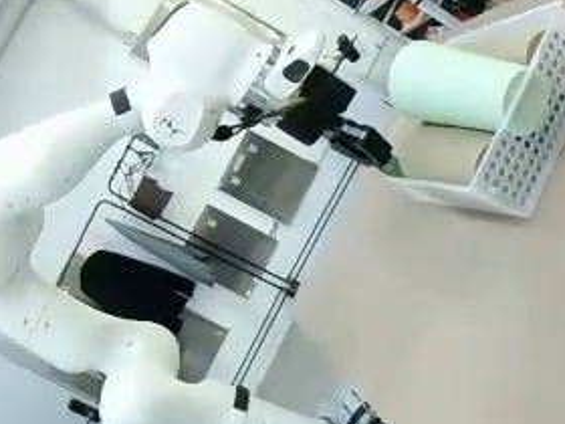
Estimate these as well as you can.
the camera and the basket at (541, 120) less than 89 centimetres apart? yep
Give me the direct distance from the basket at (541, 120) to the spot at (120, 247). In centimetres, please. The estimated distance from the spot at (120, 247) to the basket at (541, 120) is 389.7 centimetres.
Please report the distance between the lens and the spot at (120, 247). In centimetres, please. Relative to the camera, the spot at (120, 247) sits at a depth of 433.9 centimetres.
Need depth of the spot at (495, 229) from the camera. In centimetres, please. Seen from the camera, the spot at (495, 229) lies at a depth of 72.0 centimetres.
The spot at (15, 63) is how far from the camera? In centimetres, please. The spot at (15, 63) sits 437.4 centimetres from the camera.
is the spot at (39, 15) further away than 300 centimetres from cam yep
